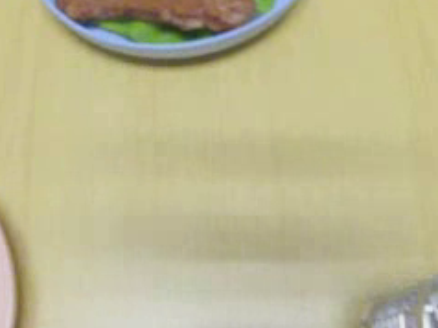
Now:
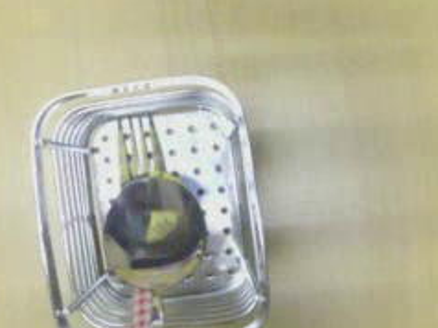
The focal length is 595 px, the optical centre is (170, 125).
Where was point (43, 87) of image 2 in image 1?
[321, 271]
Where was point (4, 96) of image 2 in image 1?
[283, 277]
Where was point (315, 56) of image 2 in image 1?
out of view
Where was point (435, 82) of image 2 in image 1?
out of view
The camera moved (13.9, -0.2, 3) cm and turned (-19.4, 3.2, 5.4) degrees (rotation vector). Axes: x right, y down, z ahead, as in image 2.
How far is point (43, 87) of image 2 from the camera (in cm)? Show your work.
In image 1: (321, 271)
Lens distortion: too large to triangulate
Estimated depth ≈ 31.1 cm
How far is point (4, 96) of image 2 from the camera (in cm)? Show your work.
In image 1: (283, 277)
Lens distortion: too large to triangulate
Estimated depth ≈ 31.2 cm
